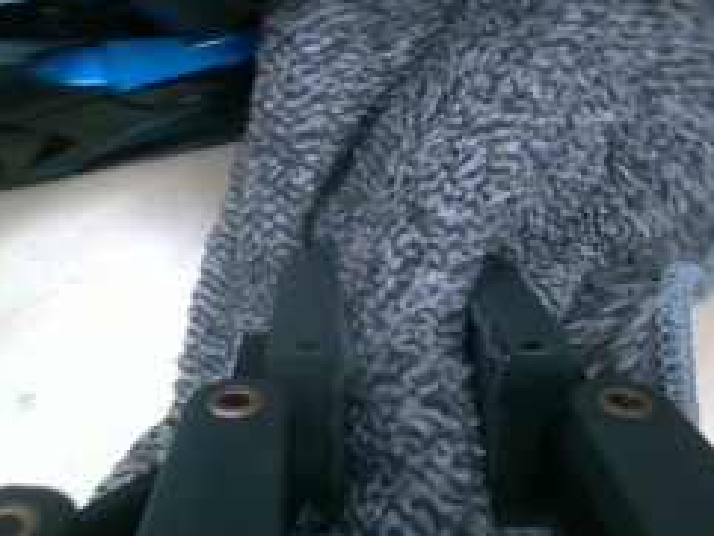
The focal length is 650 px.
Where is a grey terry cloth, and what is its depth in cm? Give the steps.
Position in the image: (525, 102)
Edges: (231, 177), (687, 344)
Apparent span = √((687 - 231)² + (344 - 177)²) = 486 px
Physical span ≈ 7.4 cm
Distance = focal length × physical span / apparent span = 650 × 7.4 / 486 = 9.9 cm
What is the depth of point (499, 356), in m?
0.07
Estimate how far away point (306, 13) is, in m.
0.10
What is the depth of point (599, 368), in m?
0.10
